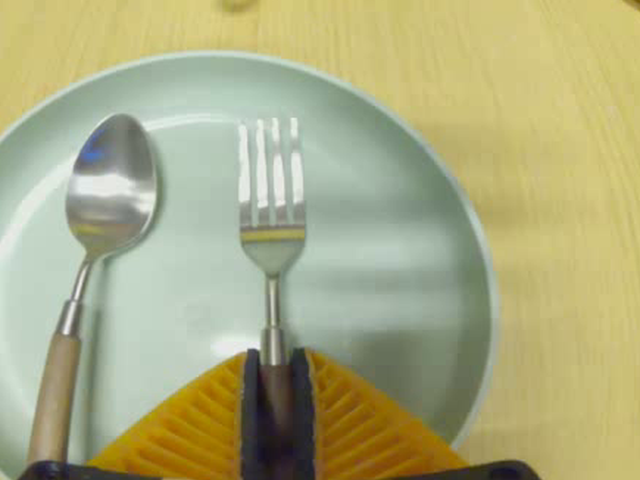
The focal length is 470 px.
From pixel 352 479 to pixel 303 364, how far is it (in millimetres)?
54

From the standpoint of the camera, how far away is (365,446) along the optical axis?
99 mm

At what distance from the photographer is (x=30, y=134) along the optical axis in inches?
6.46

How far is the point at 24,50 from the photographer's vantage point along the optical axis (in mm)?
210

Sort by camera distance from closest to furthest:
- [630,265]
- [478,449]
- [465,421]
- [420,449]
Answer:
[420,449] < [465,421] < [478,449] < [630,265]

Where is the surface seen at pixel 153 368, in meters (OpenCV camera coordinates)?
(-0.058, 0.056, 0.160)

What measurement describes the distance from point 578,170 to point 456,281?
0.09 meters

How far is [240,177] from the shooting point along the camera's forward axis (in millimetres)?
181

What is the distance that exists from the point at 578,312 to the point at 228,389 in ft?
0.45

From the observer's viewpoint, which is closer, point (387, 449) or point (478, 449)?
point (387, 449)

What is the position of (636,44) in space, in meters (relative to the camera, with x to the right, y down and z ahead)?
(0.198, -0.123, 0.218)

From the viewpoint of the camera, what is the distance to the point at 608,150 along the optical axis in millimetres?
195

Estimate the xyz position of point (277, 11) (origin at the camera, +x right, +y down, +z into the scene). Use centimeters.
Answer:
(-2.2, -13.6, 22.0)

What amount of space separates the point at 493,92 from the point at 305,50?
0.10m

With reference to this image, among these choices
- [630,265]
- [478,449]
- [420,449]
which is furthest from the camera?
[630,265]

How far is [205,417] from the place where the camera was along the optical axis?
0.11m

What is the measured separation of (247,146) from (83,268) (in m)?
0.09

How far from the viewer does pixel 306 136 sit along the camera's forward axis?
18.4 cm

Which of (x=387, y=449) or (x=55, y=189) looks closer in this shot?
(x=387, y=449)

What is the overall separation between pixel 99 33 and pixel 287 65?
0.414 feet

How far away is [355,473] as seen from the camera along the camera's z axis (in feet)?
0.29

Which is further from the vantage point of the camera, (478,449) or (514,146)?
(514,146)

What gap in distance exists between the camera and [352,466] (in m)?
0.09
